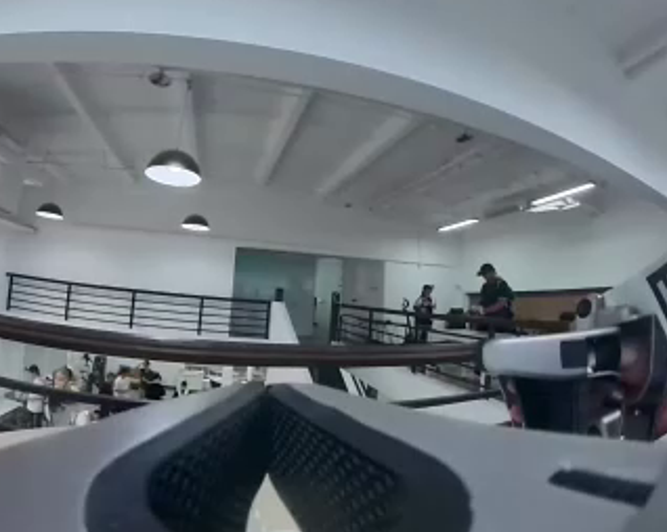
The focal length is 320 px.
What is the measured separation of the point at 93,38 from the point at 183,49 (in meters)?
0.40

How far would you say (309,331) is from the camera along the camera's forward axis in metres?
7.37

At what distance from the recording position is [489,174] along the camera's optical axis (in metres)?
5.65

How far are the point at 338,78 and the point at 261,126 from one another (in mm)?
3523

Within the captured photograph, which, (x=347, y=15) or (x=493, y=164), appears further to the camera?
(x=493, y=164)

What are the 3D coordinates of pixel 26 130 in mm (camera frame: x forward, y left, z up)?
(3180, 4642, 2037)

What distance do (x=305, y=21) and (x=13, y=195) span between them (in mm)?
4648

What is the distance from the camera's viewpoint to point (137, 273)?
232.22 inches

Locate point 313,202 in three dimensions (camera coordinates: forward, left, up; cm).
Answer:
(720.5, 43.6, 147.0)

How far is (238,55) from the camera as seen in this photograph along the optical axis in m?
1.14

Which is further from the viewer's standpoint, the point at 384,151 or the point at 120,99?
the point at 384,151

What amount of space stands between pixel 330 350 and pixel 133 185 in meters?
6.50

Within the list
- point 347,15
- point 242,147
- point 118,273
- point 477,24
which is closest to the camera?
point 347,15

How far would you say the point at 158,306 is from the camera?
6.14m

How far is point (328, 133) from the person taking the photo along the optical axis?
475.1cm

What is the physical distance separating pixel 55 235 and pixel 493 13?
8.00 m

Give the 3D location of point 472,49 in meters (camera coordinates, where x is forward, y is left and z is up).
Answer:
(1.627, -0.886, 1.253)

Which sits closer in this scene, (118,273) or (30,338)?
(30,338)

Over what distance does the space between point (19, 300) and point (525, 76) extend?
882.3 centimetres

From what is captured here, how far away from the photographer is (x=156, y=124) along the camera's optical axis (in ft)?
13.01

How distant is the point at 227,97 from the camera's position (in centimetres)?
362.2

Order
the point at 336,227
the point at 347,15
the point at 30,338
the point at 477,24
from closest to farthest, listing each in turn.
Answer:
the point at 30,338 < the point at 347,15 < the point at 477,24 < the point at 336,227

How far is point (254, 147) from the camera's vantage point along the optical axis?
505.9cm
